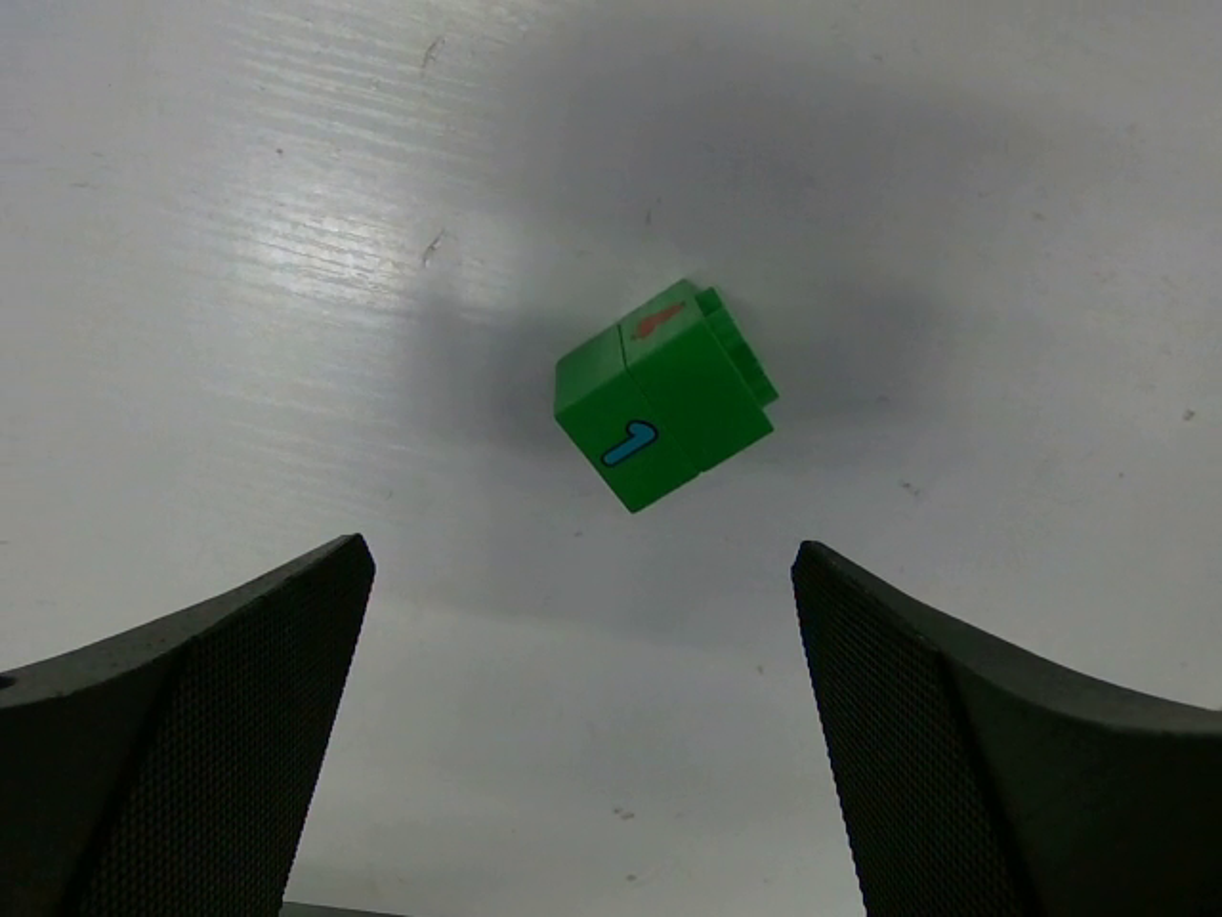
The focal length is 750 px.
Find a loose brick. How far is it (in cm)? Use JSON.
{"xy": [663, 396], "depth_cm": 15.9}
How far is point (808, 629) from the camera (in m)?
0.14
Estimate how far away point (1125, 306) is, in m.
0.18
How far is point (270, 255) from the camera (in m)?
0.17
